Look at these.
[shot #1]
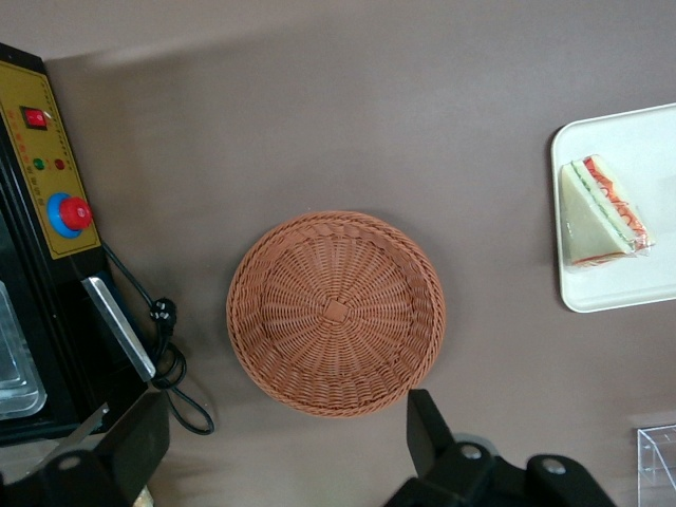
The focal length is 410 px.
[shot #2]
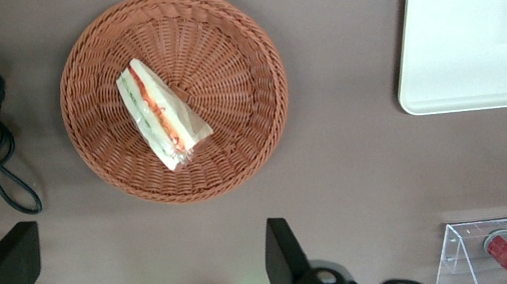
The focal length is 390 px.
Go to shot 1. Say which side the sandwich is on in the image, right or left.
Right.

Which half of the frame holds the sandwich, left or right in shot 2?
Left.

